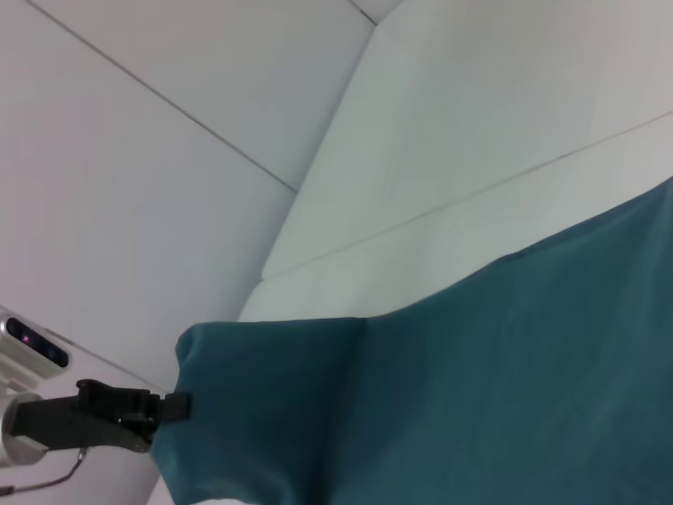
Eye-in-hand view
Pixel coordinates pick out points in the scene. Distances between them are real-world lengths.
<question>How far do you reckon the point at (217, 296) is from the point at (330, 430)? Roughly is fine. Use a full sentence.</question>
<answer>The distance separating the point at (217, 296) and the point at (330, 430) is roughly 55cm.</answer>
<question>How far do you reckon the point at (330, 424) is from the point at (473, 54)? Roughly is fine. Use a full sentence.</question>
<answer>The distance separating the point at (330, 424) and the point at (473, 54) is roughly 52cm.</answer>
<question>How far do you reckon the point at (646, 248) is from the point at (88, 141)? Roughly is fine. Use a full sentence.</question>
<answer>The distance separating the point at (646, 248) and the point at (88, 141) is roughly 87cm.</answer>
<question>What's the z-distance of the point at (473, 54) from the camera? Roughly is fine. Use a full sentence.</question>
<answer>The distance between the lens and the point at (473, 54) is 82cm.</answer>
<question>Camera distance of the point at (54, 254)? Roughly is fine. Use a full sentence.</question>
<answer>The point at (54, 254) has a depth from the camera of 95cm.</answer>
